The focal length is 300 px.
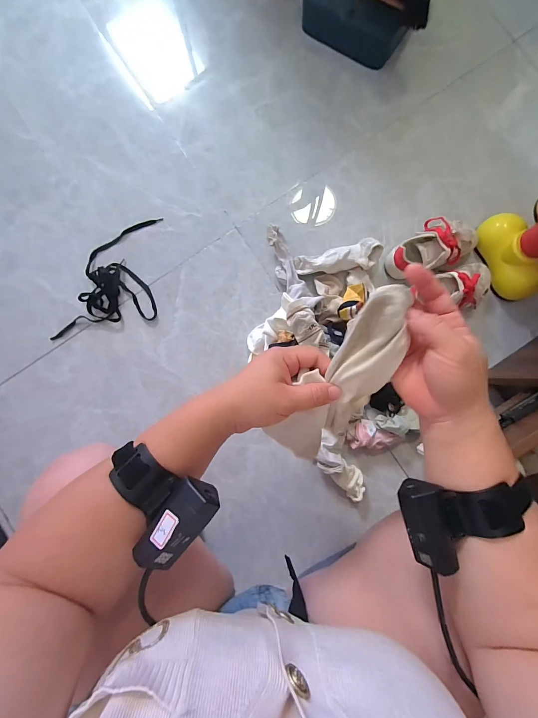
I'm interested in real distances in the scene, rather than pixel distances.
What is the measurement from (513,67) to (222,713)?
1.222 meters

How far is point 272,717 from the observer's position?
0.161m

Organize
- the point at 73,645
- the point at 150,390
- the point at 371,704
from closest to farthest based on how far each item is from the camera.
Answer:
the point at 371,704
the point at 73,645
the point at 150,390

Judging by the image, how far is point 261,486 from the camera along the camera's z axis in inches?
26.75

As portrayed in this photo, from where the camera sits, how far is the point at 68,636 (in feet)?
0.653

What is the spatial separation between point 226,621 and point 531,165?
3.431ft

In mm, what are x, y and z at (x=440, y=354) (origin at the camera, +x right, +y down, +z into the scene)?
(144, -4, 252)

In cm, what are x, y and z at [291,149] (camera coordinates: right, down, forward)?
(5.4, -50.8, 73.0)

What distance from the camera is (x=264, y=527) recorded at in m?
0.668

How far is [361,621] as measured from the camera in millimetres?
326

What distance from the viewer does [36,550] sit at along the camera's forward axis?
21.7cm

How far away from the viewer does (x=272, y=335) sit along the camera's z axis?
637 millimetres

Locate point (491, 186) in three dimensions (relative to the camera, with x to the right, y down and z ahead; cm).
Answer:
(53.1, -41.1, 71.9)

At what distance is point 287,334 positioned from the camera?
0.618 meters

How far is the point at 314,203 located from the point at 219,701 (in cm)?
80.1

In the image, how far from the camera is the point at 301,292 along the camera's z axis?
0.643m

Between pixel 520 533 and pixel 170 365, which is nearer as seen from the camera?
pixel 520 533

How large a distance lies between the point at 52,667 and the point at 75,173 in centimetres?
91.2

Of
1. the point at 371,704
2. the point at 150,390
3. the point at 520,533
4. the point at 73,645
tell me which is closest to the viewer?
the point at 371,704

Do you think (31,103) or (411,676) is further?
(31,103)

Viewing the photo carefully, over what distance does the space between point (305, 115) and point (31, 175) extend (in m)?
0.695

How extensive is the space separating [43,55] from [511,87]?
115.7 cm

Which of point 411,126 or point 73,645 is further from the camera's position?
point 411,126
